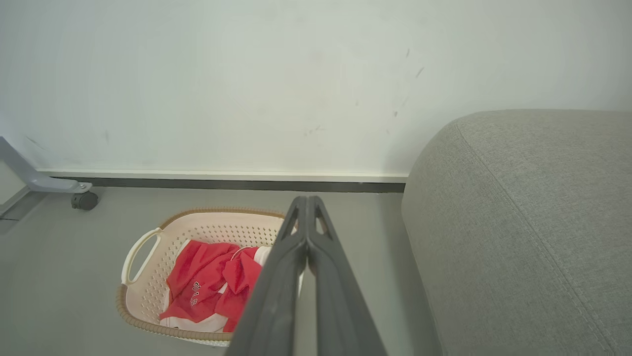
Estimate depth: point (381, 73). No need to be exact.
49 centimetres
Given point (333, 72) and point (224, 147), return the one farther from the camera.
point (224, 147)
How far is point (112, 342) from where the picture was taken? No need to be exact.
44 centimetres
